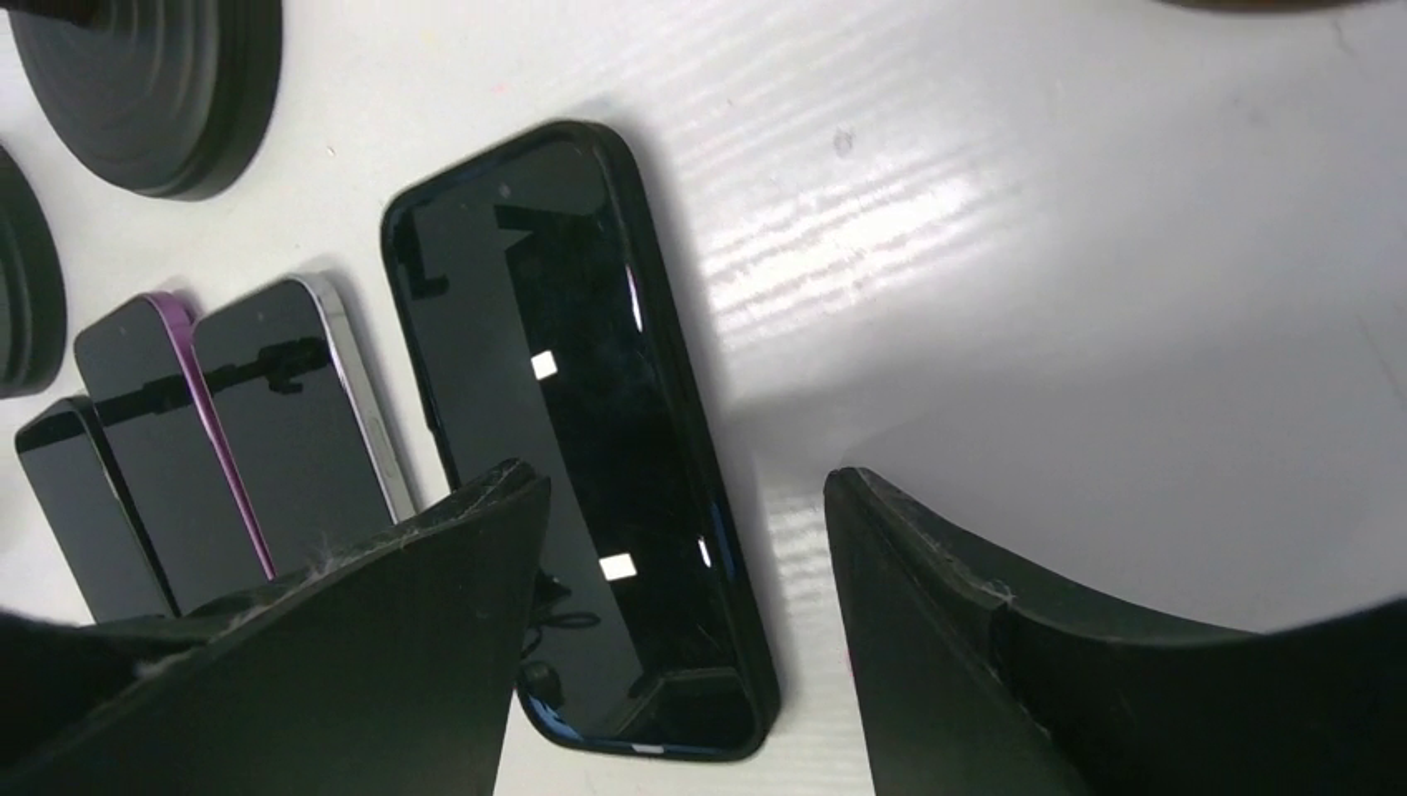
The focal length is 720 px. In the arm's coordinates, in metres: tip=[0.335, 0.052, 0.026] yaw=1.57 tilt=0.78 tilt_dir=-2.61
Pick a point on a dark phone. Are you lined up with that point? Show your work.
Dark phone: at (60, 443)
Spot straight below the gripper: (707, 468)
Error right in the picture ≈ -0.290 m
Error up in the picture ≈ -0.034 m, ignoring height (the point only appears above the landing spot because of the viewpoint)
Picture right, in the arm's axes = (cos(yaw), sin(yaw)) = (cos(1.57), sin(1.57)) = (0.001, 1.000)
Picture up, in the arm's axes = (-sin(yaw), cos(yaw)) = (-1.000, 0.001)
Move = error right × picture right + error up × picture up = -0.290 × (0.001, 1.000) + (-0.034) × (-1.000, 0.001) = (0.034, -0.290) m
Goal = tip + move = (0.335, 0.052) + (0.034, -0.290) = (0.369, -0.238) m
Length of the move = √(0.034² + (-0.290)²) = 0.292 m
Lined up (within 0.02 m)? 0.292 ≥ 0.02, so no
